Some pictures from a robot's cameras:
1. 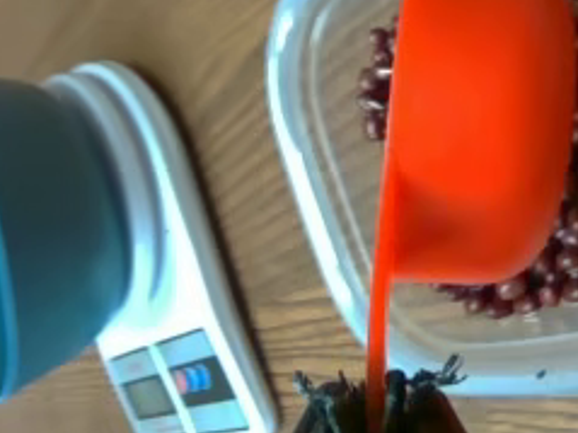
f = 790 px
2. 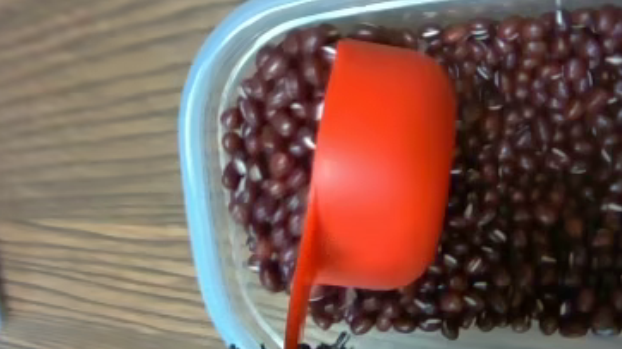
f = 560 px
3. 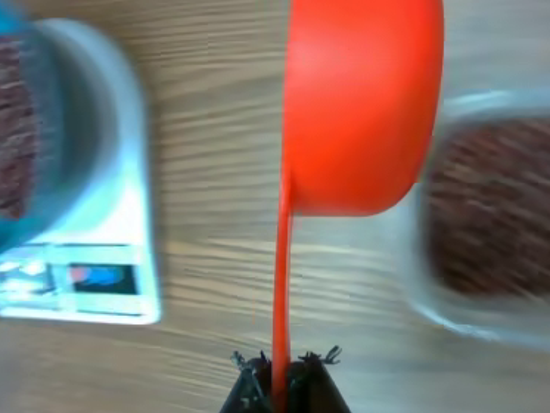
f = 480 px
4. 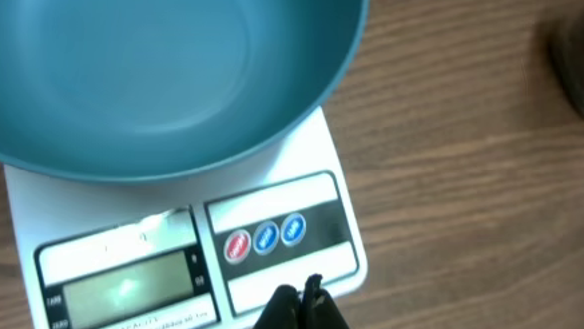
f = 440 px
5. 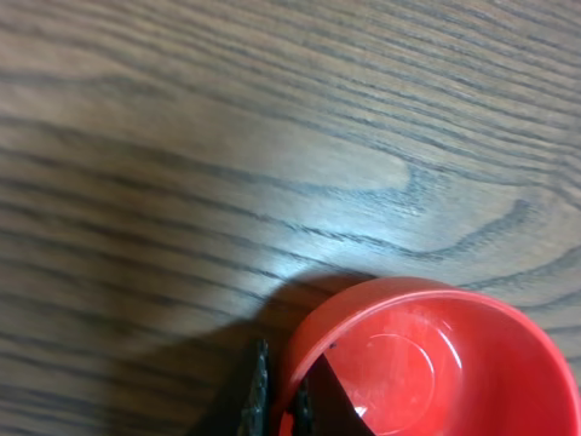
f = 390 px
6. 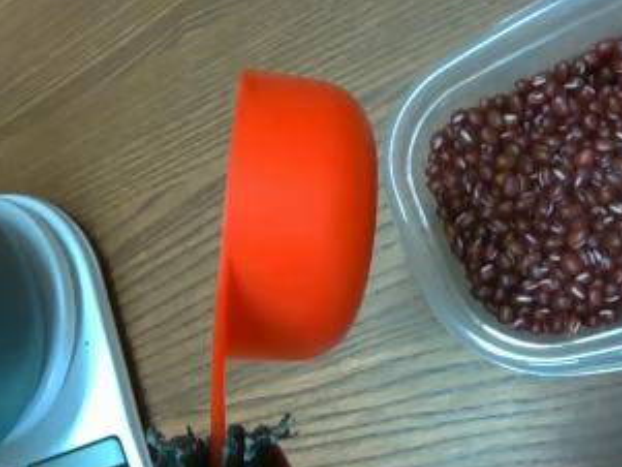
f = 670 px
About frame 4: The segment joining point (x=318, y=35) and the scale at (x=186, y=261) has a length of 11.8 centimetres.
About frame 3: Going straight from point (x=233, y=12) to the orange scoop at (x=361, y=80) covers 25.5 centimetres.
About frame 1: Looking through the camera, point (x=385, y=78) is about 21.8 centimetres away.
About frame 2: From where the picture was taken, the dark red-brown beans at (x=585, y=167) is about 14.7 centimetres away.
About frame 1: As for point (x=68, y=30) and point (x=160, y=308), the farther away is point (x=68, y=30).
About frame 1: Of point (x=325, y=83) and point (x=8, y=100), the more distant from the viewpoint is point (x=8, y=100).
